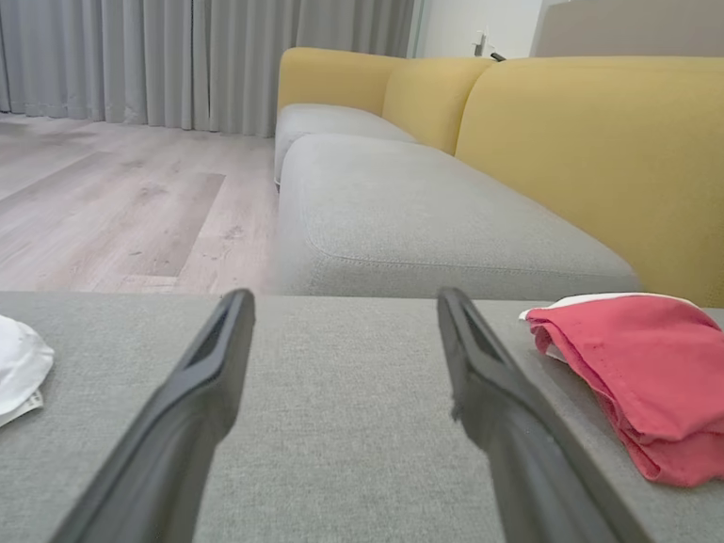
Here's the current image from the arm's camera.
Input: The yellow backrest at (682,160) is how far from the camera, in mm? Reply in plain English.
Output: Looking through the camera, the yellow backrest at (682,160) is about 739 millimetres away.
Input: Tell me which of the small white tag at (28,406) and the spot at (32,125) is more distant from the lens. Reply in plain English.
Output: Comparing how far the small white tag at (28,406) and the spot at (32,125) are from the camera, the farther is the spot at (32,125).
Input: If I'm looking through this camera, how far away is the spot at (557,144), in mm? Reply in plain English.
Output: The spot at (557,144) sits 1069 millimetres from the camera.
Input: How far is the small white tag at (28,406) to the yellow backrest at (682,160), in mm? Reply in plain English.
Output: The segment joining the small white tag at (28,406) and the yellow backrest at (682,160) has a length of 889 millimetres.
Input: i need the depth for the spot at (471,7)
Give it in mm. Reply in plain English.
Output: In this image, the depth of the spot at (471,7) is roughly 2336 millimetres.
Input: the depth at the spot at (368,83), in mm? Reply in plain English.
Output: From the look of it, the spot at (368,83) is 2740 millimetres from the camera.
